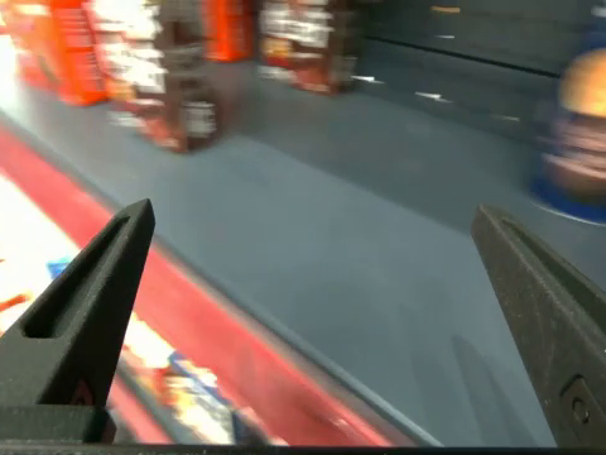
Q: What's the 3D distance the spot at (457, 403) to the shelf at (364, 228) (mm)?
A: ~123 mm
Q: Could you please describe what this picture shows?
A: A blurry view from between two dark gripper fingers shows a grey shelf with a red front edge, holding some brown and orange packages at the back left and a dark blue item at the right.
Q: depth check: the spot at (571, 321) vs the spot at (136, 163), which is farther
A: the spot at (136, 163)
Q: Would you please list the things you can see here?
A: Two dark gripper fingers, a grey shelf with a red edge, brown and orange packages, a dark blue item, and some colourful blurred items at the lower left.
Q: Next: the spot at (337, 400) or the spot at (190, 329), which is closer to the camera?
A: the spot at (337, 400)
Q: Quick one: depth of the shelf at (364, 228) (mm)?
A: ~278 mm
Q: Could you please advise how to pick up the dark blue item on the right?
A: Move the open gripper over to it, close the fingers gently around its sides, and lift it straight up before pulling back.
